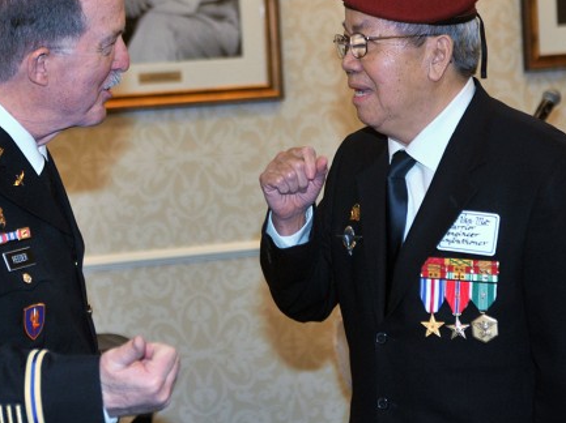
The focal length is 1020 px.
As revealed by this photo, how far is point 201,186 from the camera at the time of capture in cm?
384

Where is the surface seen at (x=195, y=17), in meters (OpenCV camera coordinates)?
(-0.32, -0.70, 3.68)

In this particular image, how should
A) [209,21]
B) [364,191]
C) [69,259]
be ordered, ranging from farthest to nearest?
1. [209,21]
2. [364,191]
3. [69,259]

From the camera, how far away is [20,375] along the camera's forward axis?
1.50 meters

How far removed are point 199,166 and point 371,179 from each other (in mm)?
1736

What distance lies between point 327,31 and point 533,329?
2.16m

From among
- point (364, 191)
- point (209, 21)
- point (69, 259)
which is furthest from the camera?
point (209, 21)

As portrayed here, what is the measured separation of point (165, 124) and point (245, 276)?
66cm

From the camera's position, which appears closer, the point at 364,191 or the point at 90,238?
the point at 364,191

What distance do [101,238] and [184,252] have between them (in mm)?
316

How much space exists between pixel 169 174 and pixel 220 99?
338 millimetres

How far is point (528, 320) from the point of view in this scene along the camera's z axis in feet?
6.41

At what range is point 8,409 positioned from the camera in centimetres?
149

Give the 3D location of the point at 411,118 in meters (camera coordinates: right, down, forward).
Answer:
(0.26, -0.19, 2.10)

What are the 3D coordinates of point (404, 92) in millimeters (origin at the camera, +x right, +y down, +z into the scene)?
(247, -244, 2090)

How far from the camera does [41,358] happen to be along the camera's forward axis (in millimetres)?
1526

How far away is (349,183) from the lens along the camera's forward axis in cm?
226

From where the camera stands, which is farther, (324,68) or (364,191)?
(324,68)

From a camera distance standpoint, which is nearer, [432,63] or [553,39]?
[432,63]

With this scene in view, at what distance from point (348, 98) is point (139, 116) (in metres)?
0.82

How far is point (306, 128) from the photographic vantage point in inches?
154

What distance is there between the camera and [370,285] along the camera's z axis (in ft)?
6.81

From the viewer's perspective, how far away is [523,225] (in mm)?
1924
